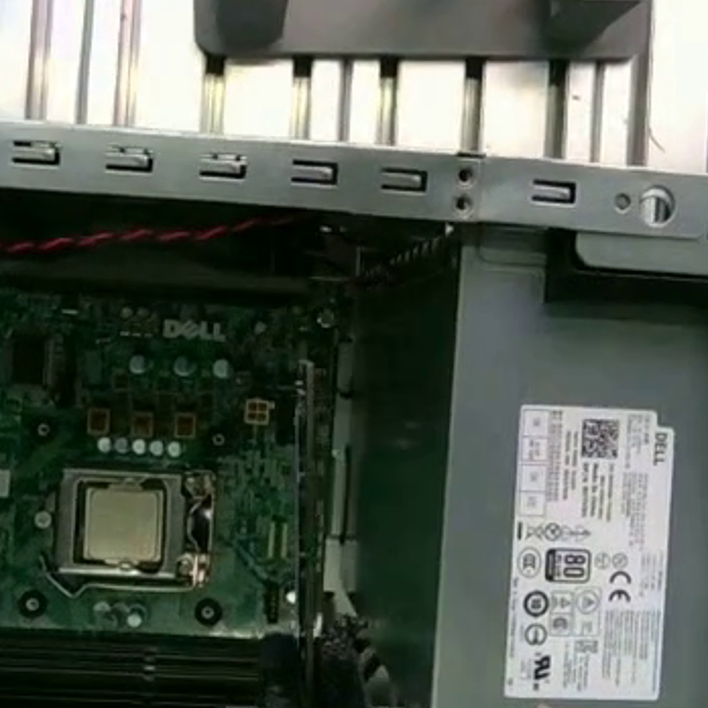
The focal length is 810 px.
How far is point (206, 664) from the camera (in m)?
0.35
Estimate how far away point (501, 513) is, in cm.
21.3
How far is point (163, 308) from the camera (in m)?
0.35
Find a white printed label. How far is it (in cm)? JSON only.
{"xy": [595, 468], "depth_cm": 21.4}
